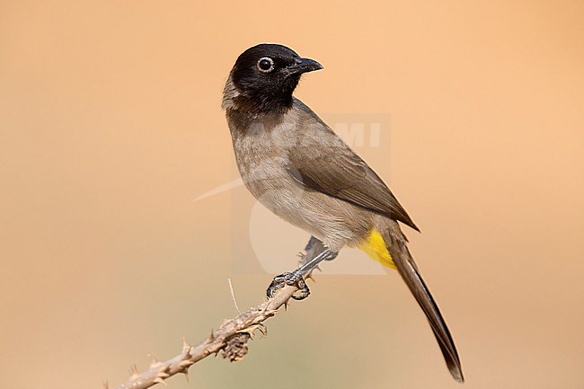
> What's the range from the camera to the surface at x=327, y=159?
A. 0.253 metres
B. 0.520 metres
B.
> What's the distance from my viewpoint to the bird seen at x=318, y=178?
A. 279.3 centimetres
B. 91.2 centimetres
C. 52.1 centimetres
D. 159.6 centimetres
C.
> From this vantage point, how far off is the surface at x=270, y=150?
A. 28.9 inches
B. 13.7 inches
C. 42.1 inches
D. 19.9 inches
D.
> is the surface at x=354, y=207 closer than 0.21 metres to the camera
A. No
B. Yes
A.
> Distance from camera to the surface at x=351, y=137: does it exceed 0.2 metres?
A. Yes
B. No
A.
